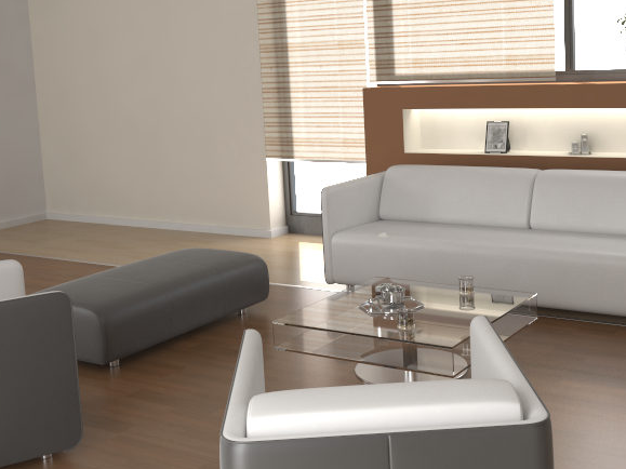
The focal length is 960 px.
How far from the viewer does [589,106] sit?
5.99 m

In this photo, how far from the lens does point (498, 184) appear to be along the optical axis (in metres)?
5.84

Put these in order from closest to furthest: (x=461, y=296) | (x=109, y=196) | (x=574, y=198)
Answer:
(x=461, y=296) → (x=574, y=198) → (x=109, y=196)

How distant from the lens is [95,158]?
8816 millimetres

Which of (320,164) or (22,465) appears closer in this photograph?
(22,465)

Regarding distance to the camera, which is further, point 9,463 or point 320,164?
point 320,164

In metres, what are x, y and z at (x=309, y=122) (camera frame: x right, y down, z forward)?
(-0.02, -0.86, 7.36)

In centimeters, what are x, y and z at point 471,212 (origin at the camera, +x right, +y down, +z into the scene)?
(99, -14, 592)

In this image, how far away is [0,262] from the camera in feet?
13.8

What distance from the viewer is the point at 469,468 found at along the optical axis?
7.06 ft

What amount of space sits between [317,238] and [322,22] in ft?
5.64

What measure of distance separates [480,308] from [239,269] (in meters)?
1.59

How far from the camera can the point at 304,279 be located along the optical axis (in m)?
6.36

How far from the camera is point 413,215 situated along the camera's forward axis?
20.2 feet

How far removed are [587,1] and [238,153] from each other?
10.0ft

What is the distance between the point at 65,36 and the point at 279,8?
2.46 metres

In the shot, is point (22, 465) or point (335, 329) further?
point (335, 329)

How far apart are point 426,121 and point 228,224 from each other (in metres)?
2.02

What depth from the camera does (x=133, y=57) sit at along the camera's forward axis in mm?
8319

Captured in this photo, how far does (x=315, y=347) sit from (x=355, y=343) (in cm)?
21

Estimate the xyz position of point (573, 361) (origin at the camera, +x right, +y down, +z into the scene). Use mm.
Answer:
(1218, 593, 4480)

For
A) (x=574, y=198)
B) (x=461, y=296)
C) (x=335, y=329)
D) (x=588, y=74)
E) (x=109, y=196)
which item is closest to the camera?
(x=335, y=329)

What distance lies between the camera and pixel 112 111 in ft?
28.1
